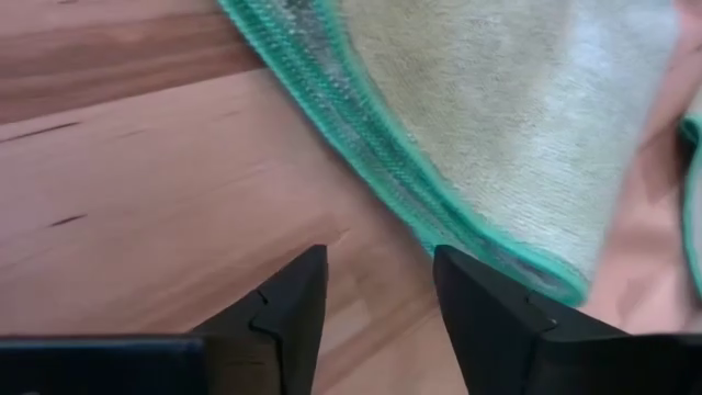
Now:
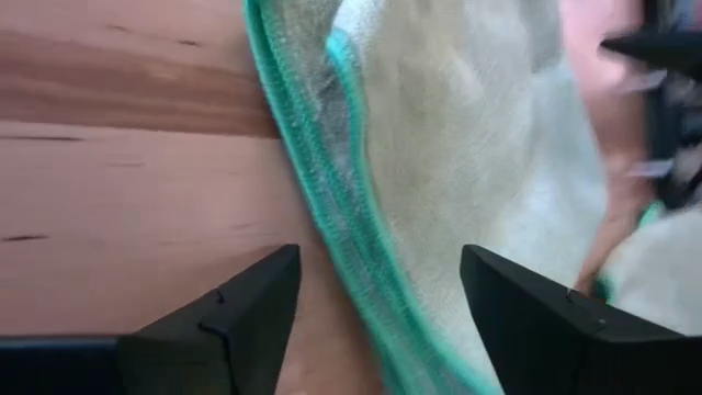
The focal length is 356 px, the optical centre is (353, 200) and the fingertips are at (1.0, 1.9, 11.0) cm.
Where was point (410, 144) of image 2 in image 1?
[405, 27]
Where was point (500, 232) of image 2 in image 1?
[537, 99]
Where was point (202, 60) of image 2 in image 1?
[158, 11]
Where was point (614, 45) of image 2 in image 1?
out of view
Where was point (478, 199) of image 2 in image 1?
[503, 69]
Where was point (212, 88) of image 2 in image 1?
[180, 35]
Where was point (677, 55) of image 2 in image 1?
out of view
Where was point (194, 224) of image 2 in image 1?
[211, 172]
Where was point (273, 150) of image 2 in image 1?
[263, 79]
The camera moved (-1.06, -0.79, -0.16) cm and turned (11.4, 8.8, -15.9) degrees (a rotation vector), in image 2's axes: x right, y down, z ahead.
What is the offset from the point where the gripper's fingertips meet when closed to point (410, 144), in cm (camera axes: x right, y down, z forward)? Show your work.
In image 1: (405, 27)
Lens distortion: small
Corrected for the turn = (405, 27) rotated by (-11.4, -8.8, 15.9) degrees = (381, 121)
Parallax in x = 381 - 410 = -29 px
Pixels from centre = 381 - 353 = 28 px
Depth = (focal length × move right - pixels from centre × move ahead) / parallax = (356 × (-1.06) - 28 × (-0.16)) / (-29) = (-377.36 - (-4.48)) / (-29) = -372.88 / (-29) = 12.9 cm
Right of the camera = (x - centre x) × depth / focal length = (410 - 353) × 12.9 / 356 = 2.1 cm
Down from the camera = (y - centre y) × depth / focal length = (144 - 200) × 12.9 / 356 = -2.0 cm
Offset = (right, down, depth) - fingertips = (2.1, -2.0, 12.9) - (1.0, 1.9, 11.0) = (1.1, -3.9, 1.9) cm
If I closed now, would that point be between the fingertips? no
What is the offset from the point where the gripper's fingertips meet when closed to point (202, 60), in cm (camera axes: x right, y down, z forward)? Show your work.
In image 1: (158, 11)
Lens distortion: small
Corrected for the turn = (158, 11) rotated by (-11.4, -8.8, 15.9) degrees = (156, 30)
Parallax in x = 156 - 202 = -46 px
Pixels from centre = 156 - 353 = -197 px
Depth = (focal length × move right - pixels from centre × move ahead) / parallax = (356 × (-1.06) - (-197) × (-0.16)) / (-46) = (-377.36 - 31.52) / (-46) = -408.88 / (-46) = 8.9 cm
Right of the camera = (x - centre x) × depth / focal length = (202 - 353) × 8.9 / 356 = -3.8 cm
Down from the camera = (y - centre y) × depth / focal length = (60 - 200) × 8.9 / 356 = -3.5 cm
Offset = (right, down, depth) - fingertips = (-3.8, -3.5, 8.9) - (1.0, 1.9, 11.0) = (-4.8, -5.4, -2.1) cm
If I closed now, would that point be between the fingertips? no
